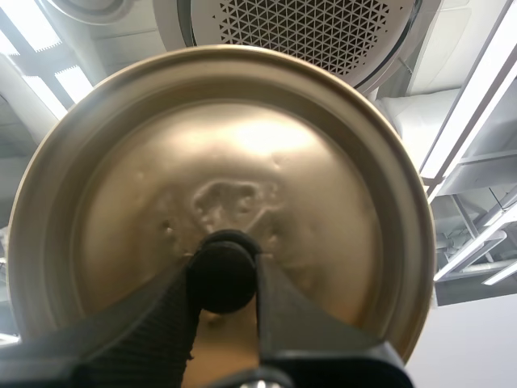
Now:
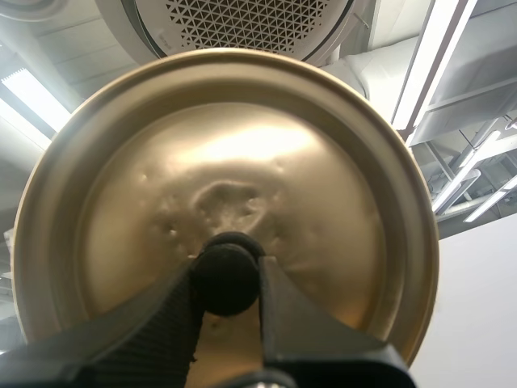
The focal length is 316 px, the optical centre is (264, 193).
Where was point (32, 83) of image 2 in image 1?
[81, 80]
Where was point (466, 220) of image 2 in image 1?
[485, 282]
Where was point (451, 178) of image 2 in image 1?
[474, 235]
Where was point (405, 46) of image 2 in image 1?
[445, 97]
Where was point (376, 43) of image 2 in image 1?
[415, 89]
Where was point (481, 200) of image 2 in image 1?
[504, 264]
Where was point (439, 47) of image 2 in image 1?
[480, 102]
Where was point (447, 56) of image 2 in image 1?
[488, 112]
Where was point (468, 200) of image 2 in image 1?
[489, 261]
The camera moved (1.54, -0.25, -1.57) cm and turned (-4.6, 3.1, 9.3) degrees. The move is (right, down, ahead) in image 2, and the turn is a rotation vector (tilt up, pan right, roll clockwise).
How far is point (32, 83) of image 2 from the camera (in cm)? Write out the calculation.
In image 1: (81, 80)
Lens distortion: small
Without the rotation = (81, 80) rotated by (4.6, -3.1, -9.3) degrees = (32, 81)
Shift in y = 81 - 83 = -2 px, too small to triangulate
Depth ≈ 134.5 cm
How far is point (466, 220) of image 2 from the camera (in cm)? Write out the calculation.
In image 1: (485, 282)
Lens distortion: small
Without the rotation = (485, 282) rotated by (4.6, -3.1, -9.3) degrees = (466, 219)
Shift in y = 219 - 220 = -1 px, too small to triangulate
Depth ≈ 599.7 cm
